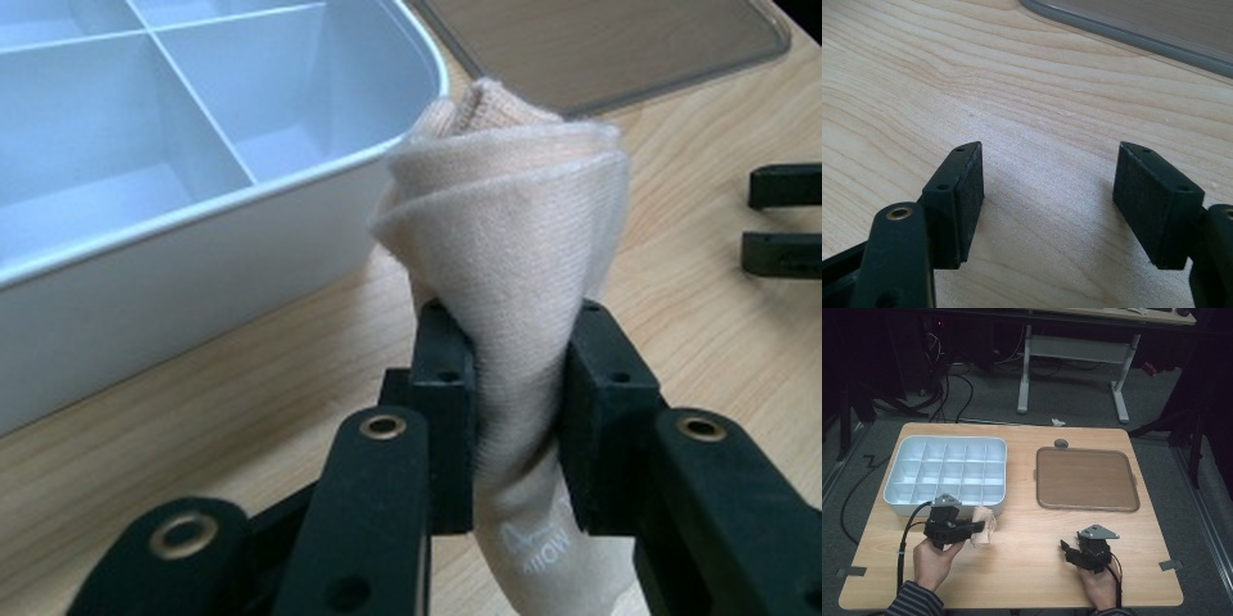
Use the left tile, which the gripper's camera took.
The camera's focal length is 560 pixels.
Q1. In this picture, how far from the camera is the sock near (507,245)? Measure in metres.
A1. I'd estimate 0.079 m.

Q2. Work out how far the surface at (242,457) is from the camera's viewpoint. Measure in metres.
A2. It's 0.172 m away.

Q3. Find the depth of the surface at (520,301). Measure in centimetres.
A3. Its depth is about 8.2 cm.

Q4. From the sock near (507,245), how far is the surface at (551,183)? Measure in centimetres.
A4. About 1.0 cm.

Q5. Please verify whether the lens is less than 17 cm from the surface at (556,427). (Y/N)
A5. Y

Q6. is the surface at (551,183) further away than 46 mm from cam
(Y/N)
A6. Y

